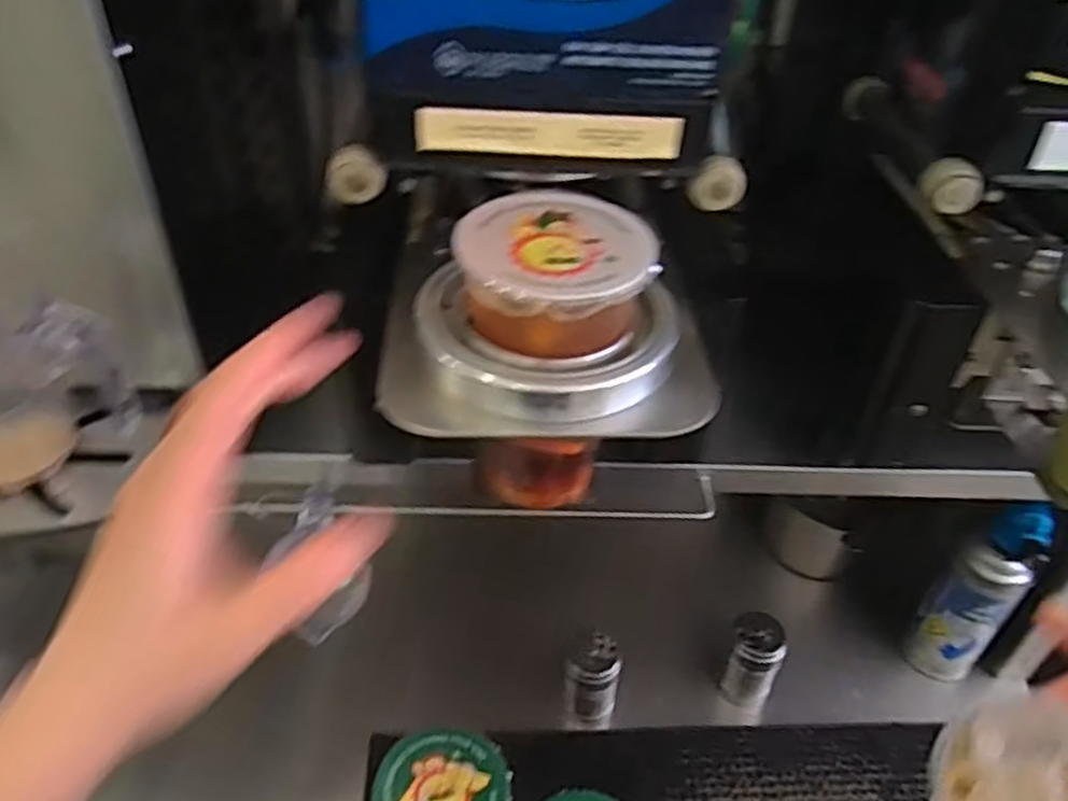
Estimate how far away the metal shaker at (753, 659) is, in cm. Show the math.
Endpoints: (765, 613), (744, 707)
Actual size: about 9.5 cm
Size in pixels = sqrt((765 - 744)^2 + (707 - 613)^2) = 96 px
Focal length: about 780 px
Depth = focal length * actual size / size in pixels = 780 * 9.5 / 96 = 77.2 cm
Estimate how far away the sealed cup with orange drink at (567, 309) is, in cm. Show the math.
Endpoints: (537, 188), (577, 502)
Actual size: about 17.0 cm
Size in pixels = sqrt((577 - 537)^2 + (502 - 188)^2) = 317 px
Depth = focal length * actual size / size in pixels = 780 * 17.0 / 317 = 41.8 cm
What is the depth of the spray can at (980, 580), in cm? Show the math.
Endpoints: (1046, 503), (918, 672)
Actual size: about 20.3 cm
Size in pixels = sqrt((1046 - 918)^2 + (672 - 503)^2) = 212 px
Depth = focal length * actual size / size in pixels = 780 * 20.3 / 212 = 74.7 cm
